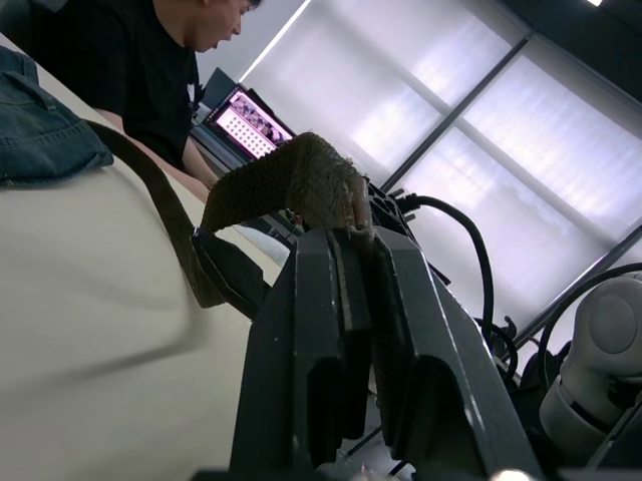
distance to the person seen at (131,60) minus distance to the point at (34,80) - 0.431 m.
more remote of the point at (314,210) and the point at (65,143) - The point at (65,143).
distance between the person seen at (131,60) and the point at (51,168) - 0.667 m.
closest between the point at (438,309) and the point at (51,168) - The point at (438,309).
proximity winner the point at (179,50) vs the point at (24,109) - The point at (24,109).
